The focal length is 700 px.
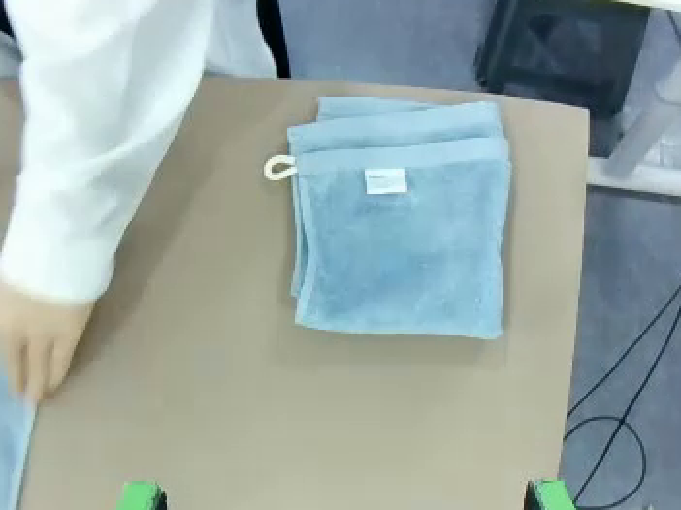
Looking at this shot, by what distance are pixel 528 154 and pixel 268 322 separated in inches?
10.23

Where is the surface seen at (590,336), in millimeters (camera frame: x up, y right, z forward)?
(-161, 519, 1385)

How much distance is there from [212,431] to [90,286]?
16.1 centimetres

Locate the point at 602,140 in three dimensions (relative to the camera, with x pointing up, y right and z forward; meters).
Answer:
(0.264, 0.581, 1.483)

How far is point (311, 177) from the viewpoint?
0.578 metres

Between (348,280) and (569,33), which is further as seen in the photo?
(569,33)

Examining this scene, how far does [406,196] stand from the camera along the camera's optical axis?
0.555 m

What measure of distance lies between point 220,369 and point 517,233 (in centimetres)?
26.9

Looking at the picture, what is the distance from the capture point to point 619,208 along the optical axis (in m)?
1.430

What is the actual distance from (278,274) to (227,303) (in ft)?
0.160

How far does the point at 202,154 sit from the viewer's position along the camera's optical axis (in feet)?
2.010

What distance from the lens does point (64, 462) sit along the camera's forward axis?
1.876 feet

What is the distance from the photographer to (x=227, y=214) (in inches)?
23.54

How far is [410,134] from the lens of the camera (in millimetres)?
574

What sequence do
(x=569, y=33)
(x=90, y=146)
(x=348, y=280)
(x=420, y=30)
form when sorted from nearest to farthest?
(x=90, y=146)
(x=348, y=280)
(x=569, y=33)
(x=420, y=30)

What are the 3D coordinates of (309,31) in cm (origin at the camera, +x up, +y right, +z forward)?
(53.2, -7.1, 161.5)

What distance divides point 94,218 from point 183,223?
13.9 cm

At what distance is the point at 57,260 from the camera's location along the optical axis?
0.472 meters

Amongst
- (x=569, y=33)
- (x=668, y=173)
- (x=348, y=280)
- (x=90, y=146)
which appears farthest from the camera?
(x=668, y=173)

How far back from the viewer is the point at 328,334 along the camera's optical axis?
22.24 inches

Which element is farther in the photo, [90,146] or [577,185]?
[577,185]

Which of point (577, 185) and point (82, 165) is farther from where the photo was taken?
point (577, 185)

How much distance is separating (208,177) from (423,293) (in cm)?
21.7
